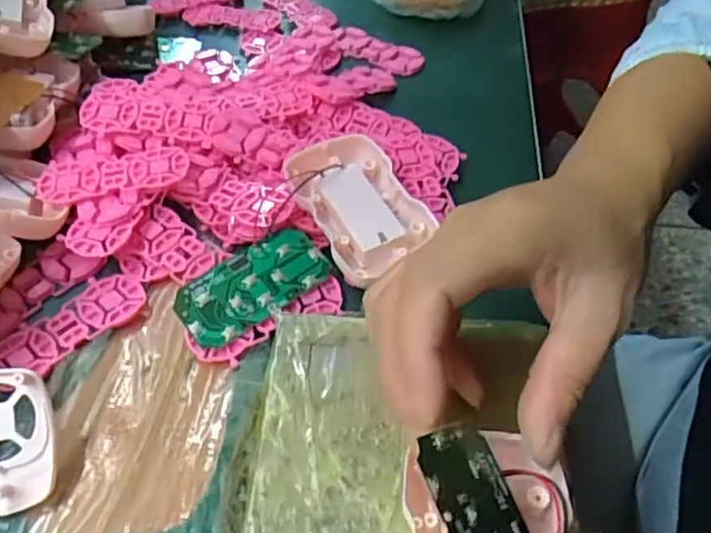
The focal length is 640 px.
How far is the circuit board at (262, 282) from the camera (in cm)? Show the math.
Edges: (186, 330), (317, 247)
Actual size ~ 7.6 cm
Size in the image = sqrt((317 - 186)**2 + (330 - 247)**2) = 155 px
Distance from the camera = focal length * actual size / size in the image = 640 * 7.6 / 155 = 31.4 cm
